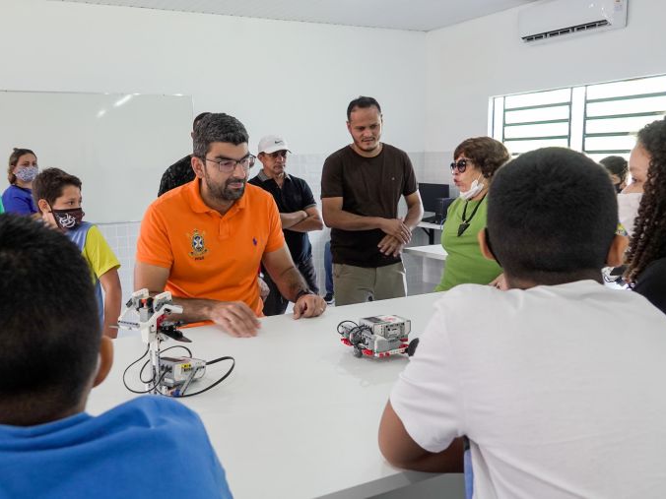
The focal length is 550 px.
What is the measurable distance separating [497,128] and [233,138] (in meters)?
4.33

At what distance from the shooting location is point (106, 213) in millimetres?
4855

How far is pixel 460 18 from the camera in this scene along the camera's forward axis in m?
5.79

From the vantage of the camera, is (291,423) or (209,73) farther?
(209,73)

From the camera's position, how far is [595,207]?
1.07m

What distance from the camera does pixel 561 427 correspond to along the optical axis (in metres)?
0.88

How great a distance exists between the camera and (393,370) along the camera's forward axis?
1.67 m

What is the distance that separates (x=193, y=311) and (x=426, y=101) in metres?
5.18

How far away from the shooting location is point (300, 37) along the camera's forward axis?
5621mm

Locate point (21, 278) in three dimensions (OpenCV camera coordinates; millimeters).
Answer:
(-377, 35, 649)

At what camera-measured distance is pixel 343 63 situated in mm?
5906

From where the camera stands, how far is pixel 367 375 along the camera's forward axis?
1617 mm

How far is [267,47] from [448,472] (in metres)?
5.01

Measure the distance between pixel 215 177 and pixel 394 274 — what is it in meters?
1.59

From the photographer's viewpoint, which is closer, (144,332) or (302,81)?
(144,332)

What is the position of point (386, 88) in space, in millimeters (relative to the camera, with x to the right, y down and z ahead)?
(602, -1822, 6208)

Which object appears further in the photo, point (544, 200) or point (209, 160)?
point (209, 160)

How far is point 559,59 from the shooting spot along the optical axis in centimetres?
509

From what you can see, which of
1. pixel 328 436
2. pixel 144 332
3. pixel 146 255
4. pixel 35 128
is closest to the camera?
pixel 328 436

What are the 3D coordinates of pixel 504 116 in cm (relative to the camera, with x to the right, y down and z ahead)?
(181, -141, 586)

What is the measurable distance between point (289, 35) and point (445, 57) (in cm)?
188

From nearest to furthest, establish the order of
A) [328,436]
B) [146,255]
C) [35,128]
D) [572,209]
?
[572,209]
[328,436]
[146,255]
[35,128]

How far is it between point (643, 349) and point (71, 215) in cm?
233
